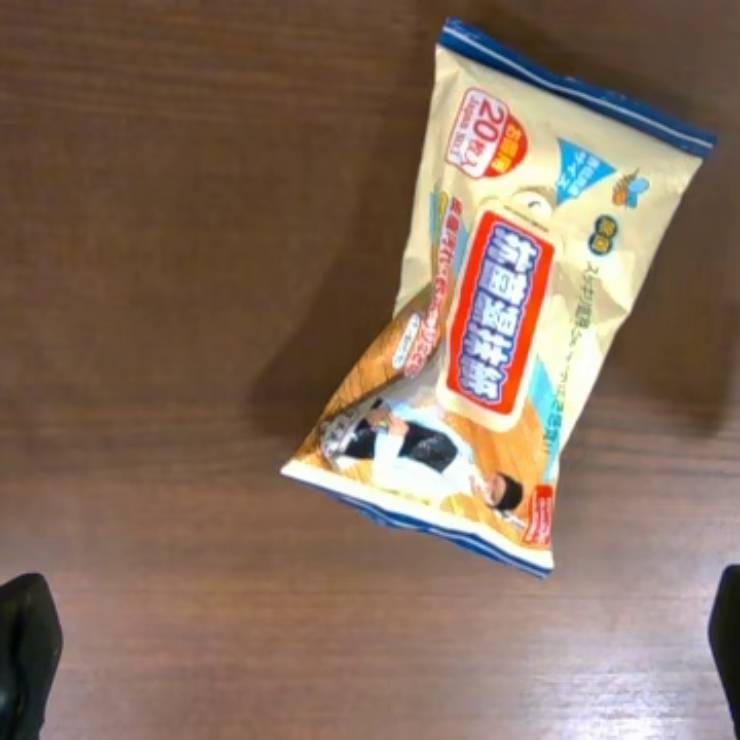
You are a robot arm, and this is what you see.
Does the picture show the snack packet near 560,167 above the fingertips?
Yes.

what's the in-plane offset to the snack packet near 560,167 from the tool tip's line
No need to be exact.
Right by 8 cm, up by 2 cm.

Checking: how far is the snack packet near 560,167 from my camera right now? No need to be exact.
Around 30 cm.

